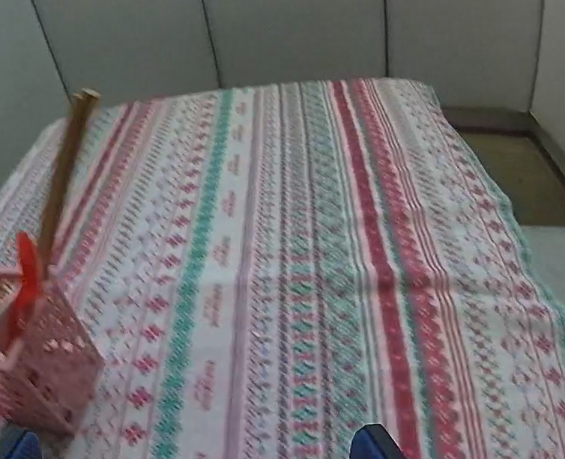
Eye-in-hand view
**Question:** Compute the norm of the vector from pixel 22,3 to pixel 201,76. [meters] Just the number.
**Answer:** 0.478

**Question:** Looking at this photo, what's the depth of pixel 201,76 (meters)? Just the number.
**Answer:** 1.082

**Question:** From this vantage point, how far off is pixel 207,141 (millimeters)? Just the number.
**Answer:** 575

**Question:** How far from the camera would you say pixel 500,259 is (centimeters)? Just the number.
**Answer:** 38.1

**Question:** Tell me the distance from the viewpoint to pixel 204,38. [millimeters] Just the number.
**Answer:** 1019

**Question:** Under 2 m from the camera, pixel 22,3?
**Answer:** yes

